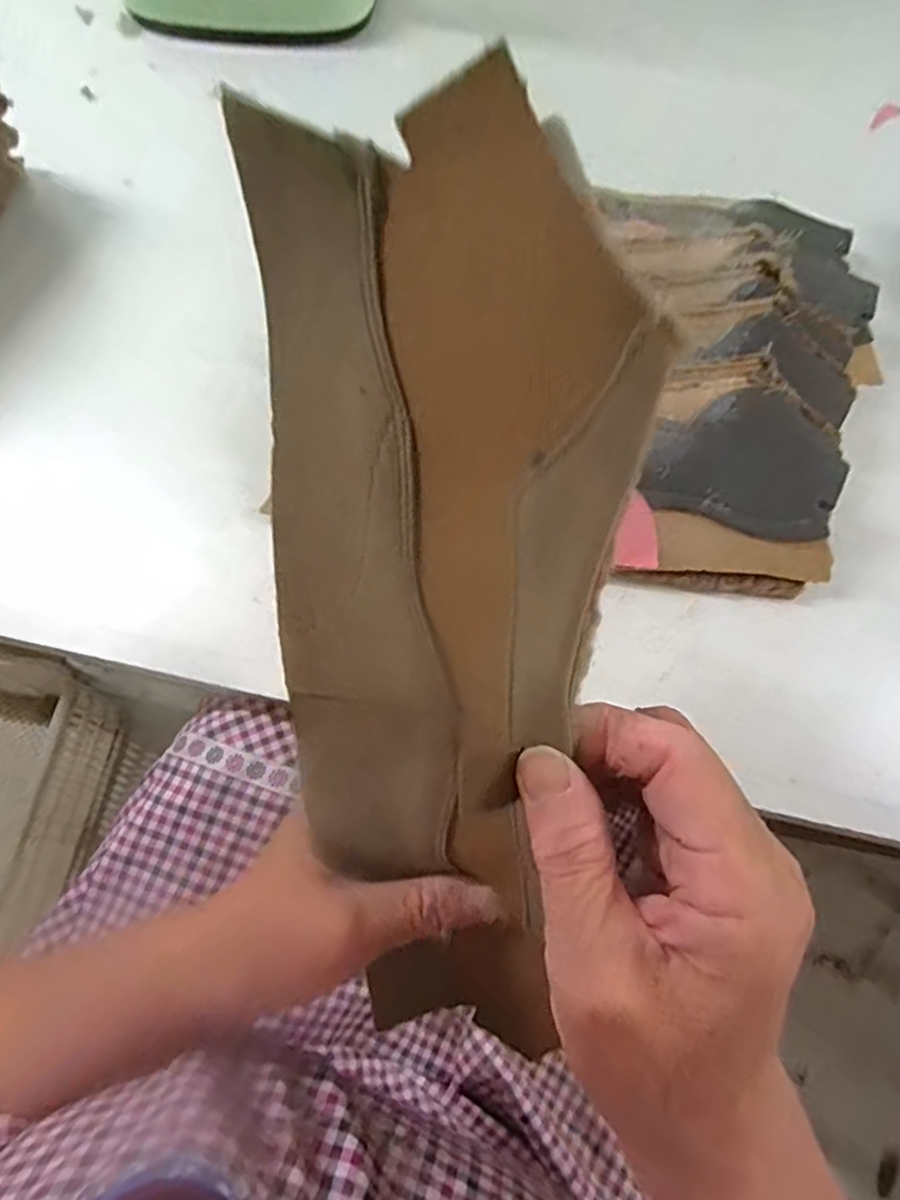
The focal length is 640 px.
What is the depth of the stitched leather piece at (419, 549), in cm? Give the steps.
Endpoints: (432, 88), (540, 1055)
True size ≈ 30.7 cm
Size in the image = sqrt((540 - 432)^2 + (1055 - 88)^2) = 973 px
Depth = focal length * true size / size in the image = 640 * 30.7 / 973 = 20.2 cm
